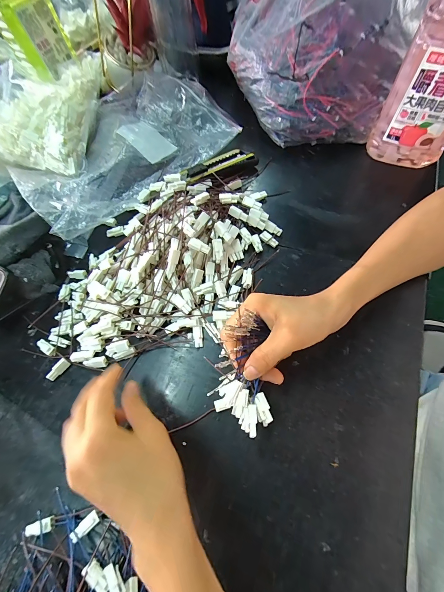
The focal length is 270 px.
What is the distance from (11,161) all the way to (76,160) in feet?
0.350

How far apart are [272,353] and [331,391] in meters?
0.095

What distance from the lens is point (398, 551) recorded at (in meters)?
0.218

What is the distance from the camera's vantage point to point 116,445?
18.5 cm

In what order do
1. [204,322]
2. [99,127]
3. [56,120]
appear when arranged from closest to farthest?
1. [204,322]
2. [56,120]
3. [99,127]

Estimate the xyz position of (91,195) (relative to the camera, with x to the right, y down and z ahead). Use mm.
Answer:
(-184, -141, 381)

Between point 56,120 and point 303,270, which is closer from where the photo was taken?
point 303,270

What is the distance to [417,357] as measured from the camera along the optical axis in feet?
0.927

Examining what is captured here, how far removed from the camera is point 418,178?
38.8cm

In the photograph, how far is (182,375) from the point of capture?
0.295m

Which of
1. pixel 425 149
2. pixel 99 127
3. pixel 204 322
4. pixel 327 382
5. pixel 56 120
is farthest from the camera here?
pixel 99 127

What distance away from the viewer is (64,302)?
342 mm

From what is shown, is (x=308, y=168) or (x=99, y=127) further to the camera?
(x=99, y=127)

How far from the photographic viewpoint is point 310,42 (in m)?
0.343

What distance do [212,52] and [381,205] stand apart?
0.394m

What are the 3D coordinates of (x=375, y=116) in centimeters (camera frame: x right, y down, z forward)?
(22.1, -25.7, 38.8)

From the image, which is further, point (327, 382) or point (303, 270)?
point (303, 270)

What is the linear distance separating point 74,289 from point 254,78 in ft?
1.268

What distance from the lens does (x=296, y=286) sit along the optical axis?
0.325m

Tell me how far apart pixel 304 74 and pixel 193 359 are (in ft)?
1.283

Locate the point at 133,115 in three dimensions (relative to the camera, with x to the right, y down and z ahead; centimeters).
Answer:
(-14.8, -30.3, 45.4)

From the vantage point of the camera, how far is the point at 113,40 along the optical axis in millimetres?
451

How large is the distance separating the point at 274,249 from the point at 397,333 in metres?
0.169
